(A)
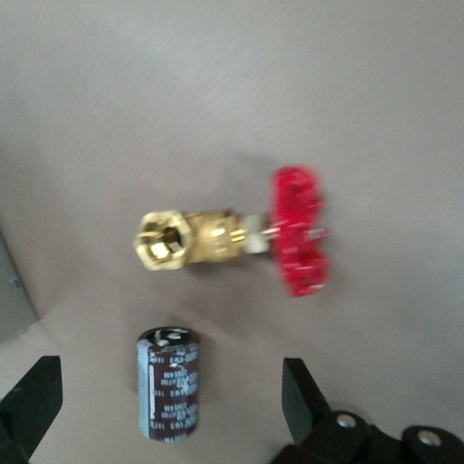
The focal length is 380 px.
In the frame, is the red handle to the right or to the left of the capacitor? right
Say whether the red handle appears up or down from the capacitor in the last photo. up
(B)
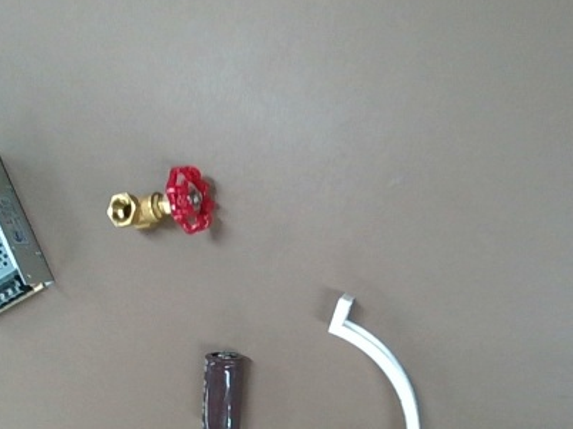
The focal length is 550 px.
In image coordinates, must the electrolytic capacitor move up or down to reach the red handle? up
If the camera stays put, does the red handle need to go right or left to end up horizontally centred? right
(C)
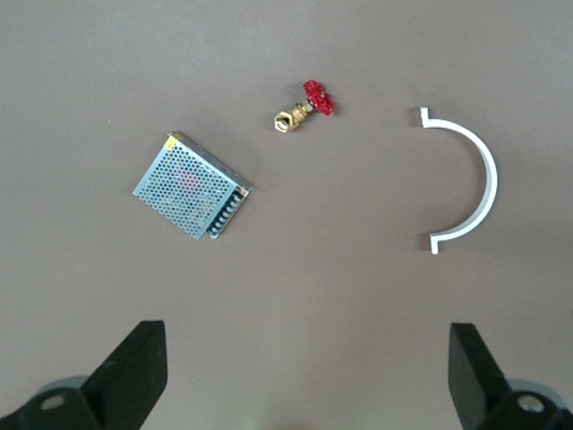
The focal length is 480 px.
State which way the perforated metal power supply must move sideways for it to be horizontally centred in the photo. right
